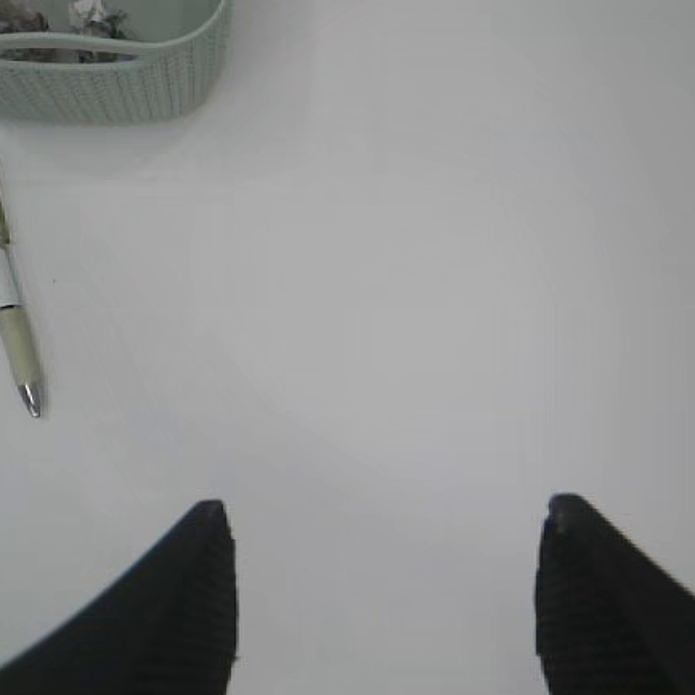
If the basket at [161, 79] were knocked straight sideways toward the farther of the photo's left and right edges, which edge would it head for, right or left?
(A) left
(B) right
B

With sorted(objs, key=lambda o: o.x), would the basket at [161, 79] appear after or before a detection at the image's centre column?
(A) after
(B) before
B

